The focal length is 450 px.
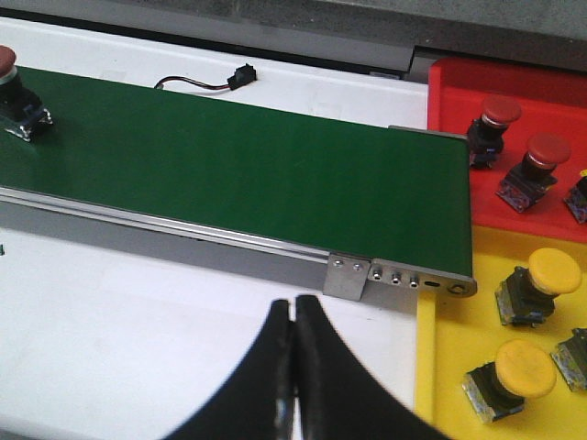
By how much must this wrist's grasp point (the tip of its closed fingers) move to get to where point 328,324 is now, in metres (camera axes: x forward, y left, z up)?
(-0.020, -0.005, 0.007)

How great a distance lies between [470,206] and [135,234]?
310 millimetres

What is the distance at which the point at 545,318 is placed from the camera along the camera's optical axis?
0.371 metres

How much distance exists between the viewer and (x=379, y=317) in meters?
0.397

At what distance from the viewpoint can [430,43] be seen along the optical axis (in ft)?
1.749

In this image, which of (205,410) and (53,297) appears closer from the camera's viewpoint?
(205,410)

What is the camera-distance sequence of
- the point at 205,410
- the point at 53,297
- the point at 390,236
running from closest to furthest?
the point at 205,410, the point at 390,236, the point at 53,297

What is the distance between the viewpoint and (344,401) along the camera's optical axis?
0.069 m

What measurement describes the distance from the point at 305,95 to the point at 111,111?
0.236m

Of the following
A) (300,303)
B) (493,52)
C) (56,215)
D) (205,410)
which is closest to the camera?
(205,410)

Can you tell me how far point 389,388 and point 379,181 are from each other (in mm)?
170

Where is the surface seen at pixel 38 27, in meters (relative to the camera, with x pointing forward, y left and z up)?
(0.637, 0.352, 0.255)

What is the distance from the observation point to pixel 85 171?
39.3 centimetres

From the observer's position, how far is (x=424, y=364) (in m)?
0.350

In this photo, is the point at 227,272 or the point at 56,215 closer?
the point at 227,272

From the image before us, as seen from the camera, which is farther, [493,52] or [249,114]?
[493,52]

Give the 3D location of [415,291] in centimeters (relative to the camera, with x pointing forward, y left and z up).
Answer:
(41.3, -11.3, -7.4)

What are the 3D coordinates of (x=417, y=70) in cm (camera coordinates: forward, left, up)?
(58.5, -16.4, 18.0)

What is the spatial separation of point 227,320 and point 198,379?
5.3 cm

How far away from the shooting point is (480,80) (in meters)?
0.565

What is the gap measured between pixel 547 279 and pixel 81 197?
1.214 feet

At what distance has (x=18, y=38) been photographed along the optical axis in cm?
62.0

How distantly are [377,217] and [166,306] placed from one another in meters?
0.198

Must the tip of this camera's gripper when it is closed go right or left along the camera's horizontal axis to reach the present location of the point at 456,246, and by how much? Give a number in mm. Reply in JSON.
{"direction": "right", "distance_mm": 128}

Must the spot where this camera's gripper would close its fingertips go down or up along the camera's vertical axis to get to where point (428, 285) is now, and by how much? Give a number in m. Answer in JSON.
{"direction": "down", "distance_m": 0.027}

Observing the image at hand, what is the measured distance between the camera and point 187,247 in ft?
1.424

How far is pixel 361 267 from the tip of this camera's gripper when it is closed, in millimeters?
246
